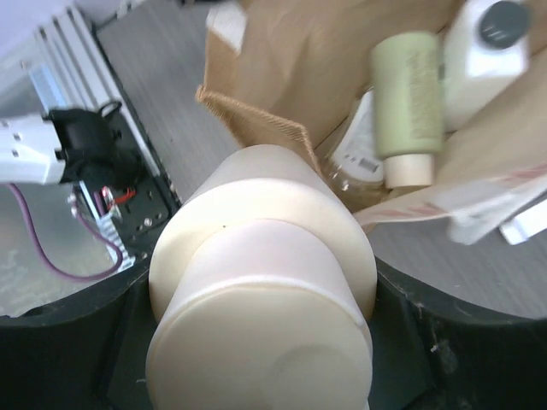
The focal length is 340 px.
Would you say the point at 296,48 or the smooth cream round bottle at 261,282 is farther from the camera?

The point at 296,48, by depth.

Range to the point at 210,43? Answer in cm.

The camera is 24.8 centimetres from the point at 210,43.

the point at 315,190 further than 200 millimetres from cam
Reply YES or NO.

NO

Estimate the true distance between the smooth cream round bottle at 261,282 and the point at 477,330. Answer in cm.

Looks like 3.7 centimetres.

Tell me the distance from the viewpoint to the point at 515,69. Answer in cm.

28.1 centimetres or so.

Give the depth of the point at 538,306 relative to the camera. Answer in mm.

Close to 397 millimetres.

